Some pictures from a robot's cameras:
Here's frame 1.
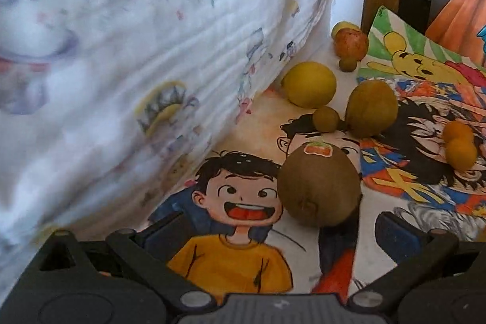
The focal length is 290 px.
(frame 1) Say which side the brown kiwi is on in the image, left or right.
Right.
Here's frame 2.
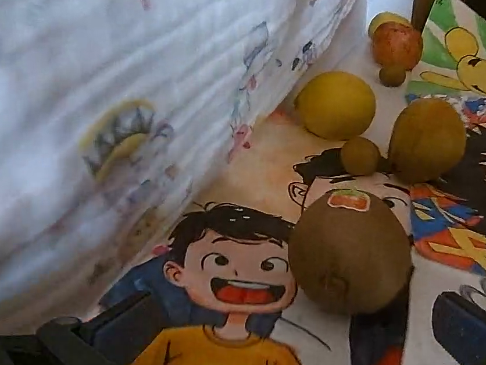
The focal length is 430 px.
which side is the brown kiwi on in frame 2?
Right.
